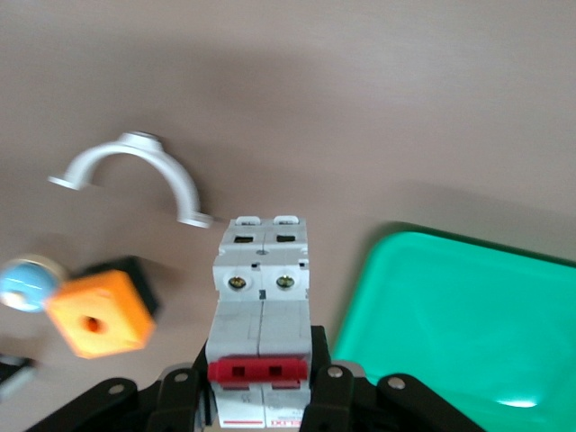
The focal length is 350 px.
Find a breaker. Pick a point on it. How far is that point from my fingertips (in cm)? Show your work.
Where the fingertips would meet: pixel (267, 344), depth: about 16.4 cm
Breaker: pixel (258, 346), depth: about 11.4 cm
Forward = object depth - fingertip depth = 11.4 - 16.4 = -5.0 cm
Right of the fingertips: about 0.1 cm
Down from the fingertips: about -1.8 cm
Straight-line distance = sqrt(forward^2 + right^2 + down^2) = sqrt((-5.0)^2 + 0.1^2 + (-1.8)^2) = 5.3 cm
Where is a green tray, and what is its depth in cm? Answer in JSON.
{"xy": [471, 319], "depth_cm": 40.0}
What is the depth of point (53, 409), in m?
0.510
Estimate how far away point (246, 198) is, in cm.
35.4
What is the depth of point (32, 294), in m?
0.374
